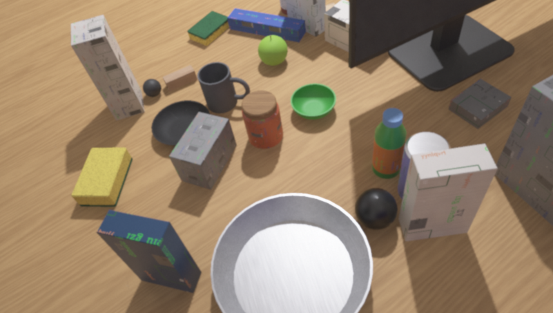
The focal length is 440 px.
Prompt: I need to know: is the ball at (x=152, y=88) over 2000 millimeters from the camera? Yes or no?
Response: no

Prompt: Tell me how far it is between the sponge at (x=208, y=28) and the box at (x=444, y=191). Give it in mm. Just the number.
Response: 711

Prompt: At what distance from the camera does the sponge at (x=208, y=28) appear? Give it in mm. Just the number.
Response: 1065

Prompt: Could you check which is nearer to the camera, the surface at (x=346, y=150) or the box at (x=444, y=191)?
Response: box at (x=444, y=191)

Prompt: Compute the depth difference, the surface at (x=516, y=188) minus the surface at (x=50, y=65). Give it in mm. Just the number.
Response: -377

